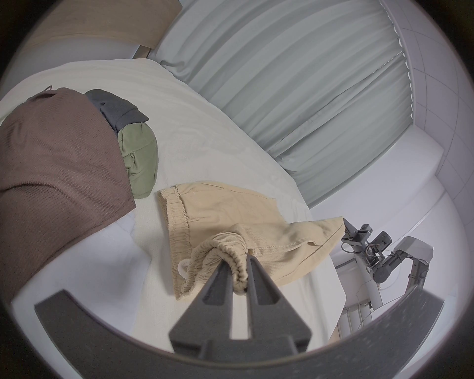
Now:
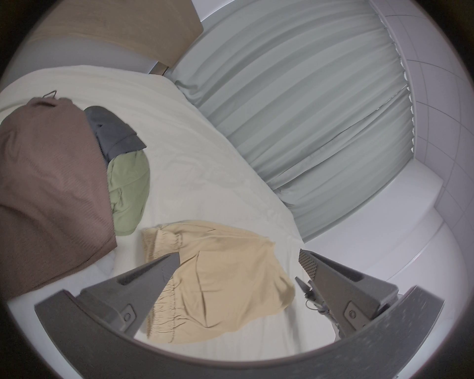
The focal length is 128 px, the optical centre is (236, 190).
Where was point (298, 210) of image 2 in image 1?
[300, 176]
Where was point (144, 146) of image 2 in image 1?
[147, 118]
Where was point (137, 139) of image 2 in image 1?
[139, 113]
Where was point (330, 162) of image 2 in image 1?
[329, 126]
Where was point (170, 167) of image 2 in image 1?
[174, 137]
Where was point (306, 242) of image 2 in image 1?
[311, 208]
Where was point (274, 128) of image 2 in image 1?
[269, 95]
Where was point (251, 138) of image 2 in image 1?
[246, 107]
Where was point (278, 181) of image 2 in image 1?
[277, 149]
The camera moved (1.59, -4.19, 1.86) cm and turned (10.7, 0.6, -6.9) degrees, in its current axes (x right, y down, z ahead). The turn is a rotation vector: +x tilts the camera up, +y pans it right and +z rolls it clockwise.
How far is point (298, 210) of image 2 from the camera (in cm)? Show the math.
Match in image 1: (300, 176)
Lens distortion: small
Without the rotation = (300, 176) rotated by (-10.7, -0.6, 6.9) degrees = (298, 208)
Disparity in y = 208 - 210 = -2 px, too small to triangulate
Depth by eye: about 157.0 cm
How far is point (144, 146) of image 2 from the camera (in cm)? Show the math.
Match in image 1: (147, 118)
Lens distortion: too large to triangulate
Depth by eye: about 22.7 cm
